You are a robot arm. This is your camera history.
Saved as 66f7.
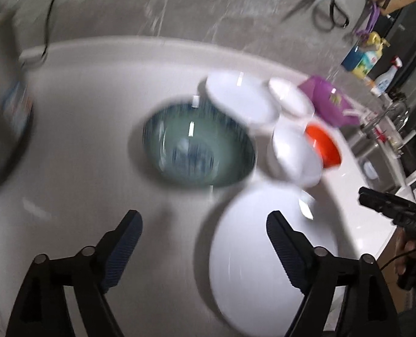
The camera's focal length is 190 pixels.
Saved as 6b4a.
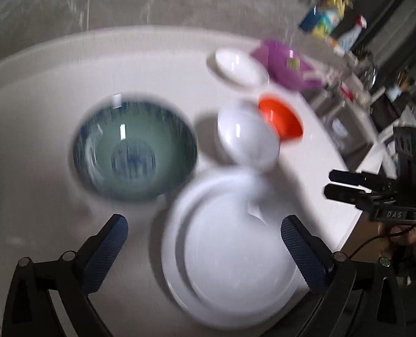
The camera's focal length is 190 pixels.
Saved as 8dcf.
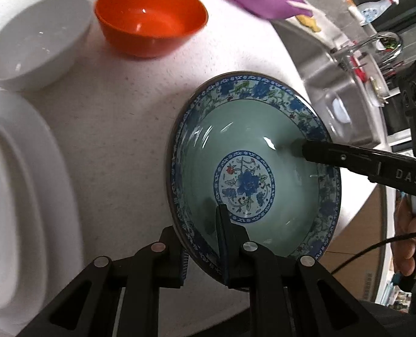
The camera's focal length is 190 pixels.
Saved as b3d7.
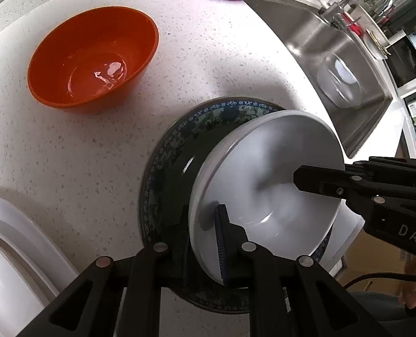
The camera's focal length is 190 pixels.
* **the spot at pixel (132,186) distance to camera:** 98 mm
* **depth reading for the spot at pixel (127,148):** 100 mm
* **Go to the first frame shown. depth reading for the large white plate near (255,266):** 228 mm
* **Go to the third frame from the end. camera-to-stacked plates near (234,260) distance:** 230 mm
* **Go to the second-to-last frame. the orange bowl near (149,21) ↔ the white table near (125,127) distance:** 165 mm
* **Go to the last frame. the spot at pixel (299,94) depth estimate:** 143 mm
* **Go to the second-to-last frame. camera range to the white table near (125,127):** 160 mm
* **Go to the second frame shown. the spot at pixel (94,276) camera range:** 59 mm
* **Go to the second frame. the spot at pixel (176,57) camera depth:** 376 mm
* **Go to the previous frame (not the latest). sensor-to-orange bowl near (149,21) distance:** 187 mm
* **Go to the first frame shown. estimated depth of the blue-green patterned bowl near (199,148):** 301 mm
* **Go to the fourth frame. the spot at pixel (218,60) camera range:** 128 mm
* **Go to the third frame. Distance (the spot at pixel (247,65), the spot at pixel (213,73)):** 76 mm
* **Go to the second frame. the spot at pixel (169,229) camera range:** 214 mm
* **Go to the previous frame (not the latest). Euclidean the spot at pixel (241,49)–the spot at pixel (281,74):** 87 mm
